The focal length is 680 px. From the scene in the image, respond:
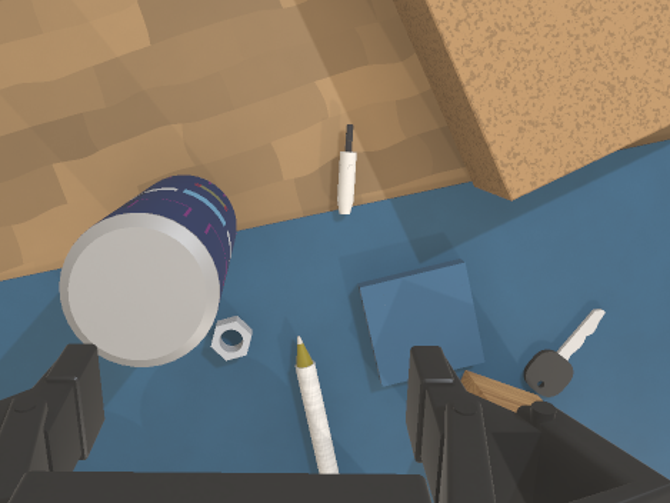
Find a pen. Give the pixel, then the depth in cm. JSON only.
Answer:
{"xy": [315, 410], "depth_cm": 36.6}

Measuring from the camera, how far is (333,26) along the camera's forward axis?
337 millimetres

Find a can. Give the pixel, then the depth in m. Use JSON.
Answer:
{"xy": [152, 273], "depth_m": 0.218}

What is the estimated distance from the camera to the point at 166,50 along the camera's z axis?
332 millimetres

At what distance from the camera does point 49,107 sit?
0.33 meters

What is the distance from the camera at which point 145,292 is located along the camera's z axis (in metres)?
0.22

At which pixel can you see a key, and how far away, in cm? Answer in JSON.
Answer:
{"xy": [557, 362], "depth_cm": 38.1}

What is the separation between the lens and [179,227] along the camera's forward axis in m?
0.22

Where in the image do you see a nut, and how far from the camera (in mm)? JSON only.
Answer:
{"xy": [227, 349], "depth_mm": 359}

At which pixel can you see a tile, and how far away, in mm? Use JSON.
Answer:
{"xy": [420, 317], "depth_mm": 362}

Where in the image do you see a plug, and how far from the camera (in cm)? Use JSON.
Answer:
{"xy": [346, 175], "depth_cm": 34.4}

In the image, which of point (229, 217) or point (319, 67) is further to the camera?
point (319, 67)

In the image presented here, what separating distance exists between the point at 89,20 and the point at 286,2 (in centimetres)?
9.8

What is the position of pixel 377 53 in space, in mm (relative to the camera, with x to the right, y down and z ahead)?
(22, -100, 342)

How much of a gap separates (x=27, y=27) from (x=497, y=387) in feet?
0.99

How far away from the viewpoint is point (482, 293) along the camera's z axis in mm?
373

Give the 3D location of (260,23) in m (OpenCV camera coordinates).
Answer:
(-0.037, -0.114, 0.334)

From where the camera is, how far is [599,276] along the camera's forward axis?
377 millimetres

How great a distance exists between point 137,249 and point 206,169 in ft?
0.45

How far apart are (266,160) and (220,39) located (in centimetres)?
6.5

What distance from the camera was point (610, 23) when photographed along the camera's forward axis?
29.3 centimetres
